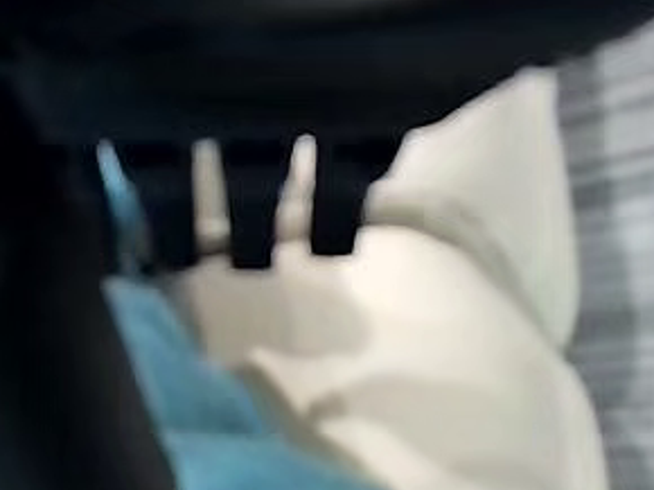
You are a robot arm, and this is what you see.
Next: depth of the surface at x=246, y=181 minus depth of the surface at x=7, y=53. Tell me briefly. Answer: Around 4.5 cm deeper.
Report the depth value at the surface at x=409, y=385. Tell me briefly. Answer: Close to 29.9 cm.
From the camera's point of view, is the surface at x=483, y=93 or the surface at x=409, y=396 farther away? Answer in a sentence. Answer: The surface at x=409, y=396 lies farther out.
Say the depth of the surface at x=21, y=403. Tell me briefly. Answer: About 7.3 cm.
